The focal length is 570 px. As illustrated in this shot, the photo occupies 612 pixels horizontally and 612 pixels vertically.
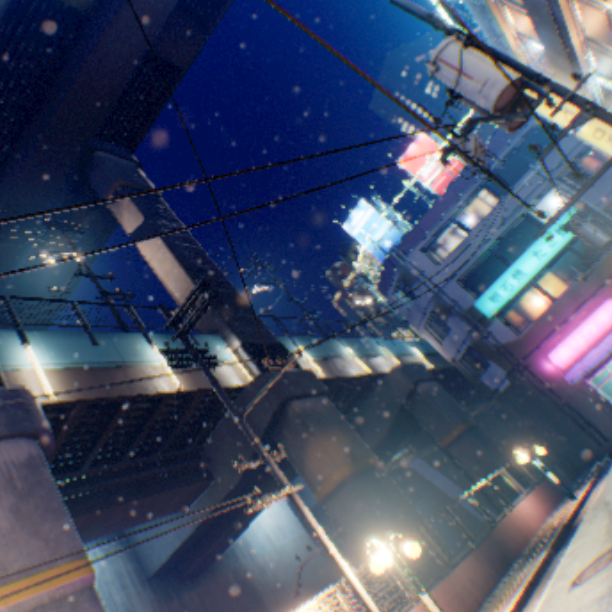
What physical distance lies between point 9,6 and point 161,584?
2403 cm

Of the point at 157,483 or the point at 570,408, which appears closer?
the point at 157,483

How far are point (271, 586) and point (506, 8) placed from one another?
25805mm

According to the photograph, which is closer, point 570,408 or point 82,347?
point 82,347

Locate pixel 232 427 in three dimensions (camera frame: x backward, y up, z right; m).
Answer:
(-22.19, -4.50, -2.97)

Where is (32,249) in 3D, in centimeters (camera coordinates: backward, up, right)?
(-2917, 304, -1508)

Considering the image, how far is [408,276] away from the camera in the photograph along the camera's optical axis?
3894 cm

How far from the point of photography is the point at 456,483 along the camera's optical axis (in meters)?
64.9

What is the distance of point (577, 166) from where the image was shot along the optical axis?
3510 cm

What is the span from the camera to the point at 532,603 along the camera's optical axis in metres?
13.5

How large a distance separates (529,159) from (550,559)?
25.2 meters

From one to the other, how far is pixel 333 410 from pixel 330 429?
156 centimetres

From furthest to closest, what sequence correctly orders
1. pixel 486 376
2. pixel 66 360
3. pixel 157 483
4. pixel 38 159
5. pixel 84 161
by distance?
pixel 486 376 → pixel 84 161 → pixel 38 159 → pixel 157 483 → pixel 66 360

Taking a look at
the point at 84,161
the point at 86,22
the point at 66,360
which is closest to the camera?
the point at 66,360

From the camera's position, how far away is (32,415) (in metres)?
12.5

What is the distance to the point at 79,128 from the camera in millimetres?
25903

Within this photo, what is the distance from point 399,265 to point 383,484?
64.7 feet

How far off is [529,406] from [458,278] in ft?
26.8

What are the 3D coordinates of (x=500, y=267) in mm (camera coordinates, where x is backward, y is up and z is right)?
(-36964, 2597, 11352)

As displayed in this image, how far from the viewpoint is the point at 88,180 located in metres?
28.7

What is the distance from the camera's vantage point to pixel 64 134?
25.6 meters

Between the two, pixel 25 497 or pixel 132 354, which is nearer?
pixel 25 497

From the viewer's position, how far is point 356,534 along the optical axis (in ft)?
67.0
